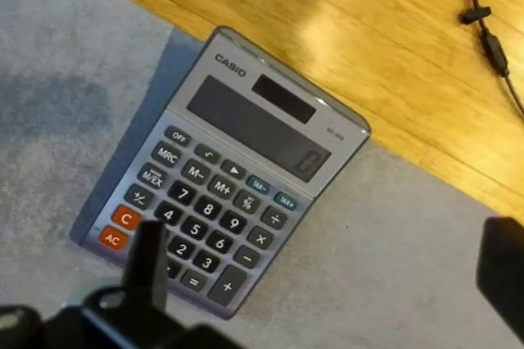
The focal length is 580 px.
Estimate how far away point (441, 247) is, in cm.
37.6
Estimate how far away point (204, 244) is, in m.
0.34
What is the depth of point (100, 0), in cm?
30.7
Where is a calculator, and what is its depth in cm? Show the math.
Location: (248, 115)
Edge pixels: (149, 132), (294, 228)
Size in the image = √((294 − 149)² + (228 − 132)²) = 174 px
Real size ≈ 10.1 cm
Depth = focal length × real size / size in the image = 580 × 10.1 / 174 = 33.7 cm
